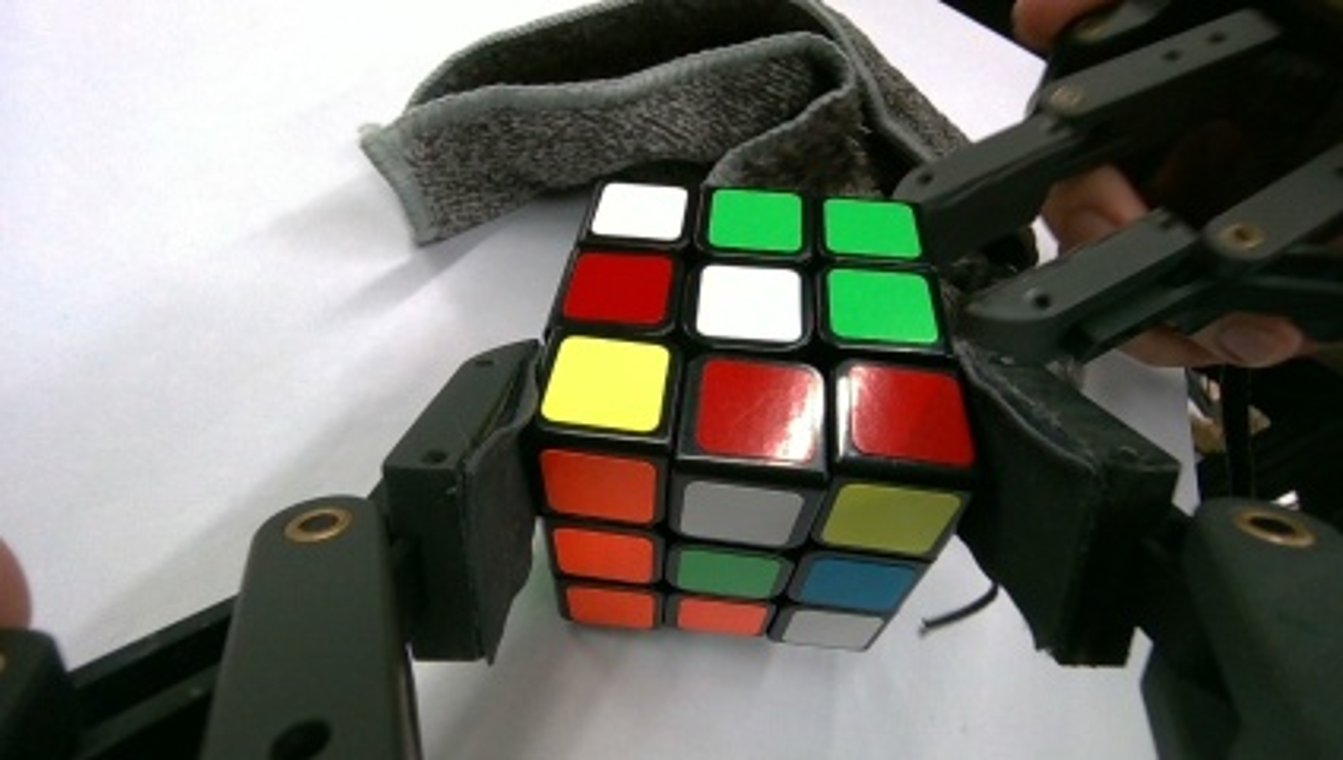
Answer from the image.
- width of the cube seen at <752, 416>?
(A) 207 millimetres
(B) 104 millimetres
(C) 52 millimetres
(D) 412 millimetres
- C
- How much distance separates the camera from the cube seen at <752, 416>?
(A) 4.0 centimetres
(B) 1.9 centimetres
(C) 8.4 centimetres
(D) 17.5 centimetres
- C
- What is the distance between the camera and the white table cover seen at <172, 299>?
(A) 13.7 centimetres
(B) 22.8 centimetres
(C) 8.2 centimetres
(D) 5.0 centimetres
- A
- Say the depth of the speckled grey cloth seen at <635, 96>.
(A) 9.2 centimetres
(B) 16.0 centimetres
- B
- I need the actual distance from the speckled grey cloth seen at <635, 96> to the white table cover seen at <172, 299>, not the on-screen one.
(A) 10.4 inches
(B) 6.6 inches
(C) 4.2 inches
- C
